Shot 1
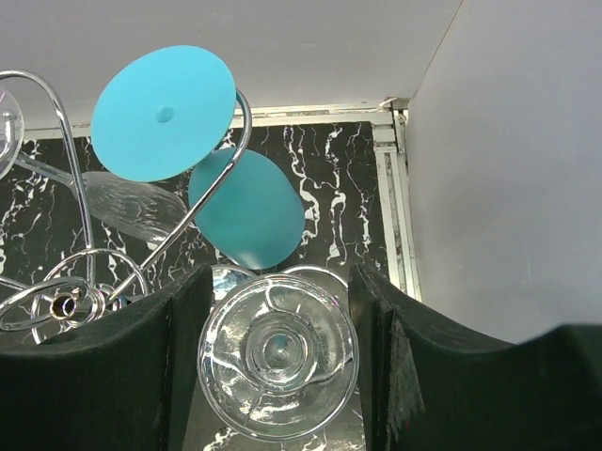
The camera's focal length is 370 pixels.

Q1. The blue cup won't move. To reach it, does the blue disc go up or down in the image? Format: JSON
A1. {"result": "down"}

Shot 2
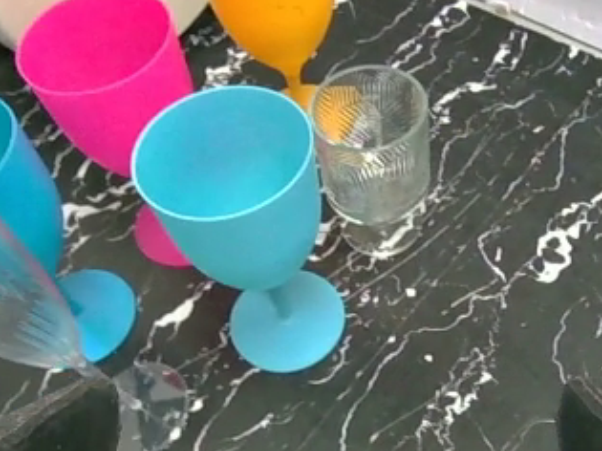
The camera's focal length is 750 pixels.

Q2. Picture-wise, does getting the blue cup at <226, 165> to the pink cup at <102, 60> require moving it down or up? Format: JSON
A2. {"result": "up"}

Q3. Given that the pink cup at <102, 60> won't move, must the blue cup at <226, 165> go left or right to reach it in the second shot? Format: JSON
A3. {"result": "left"}

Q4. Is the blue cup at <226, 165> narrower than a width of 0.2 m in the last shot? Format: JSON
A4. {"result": true}

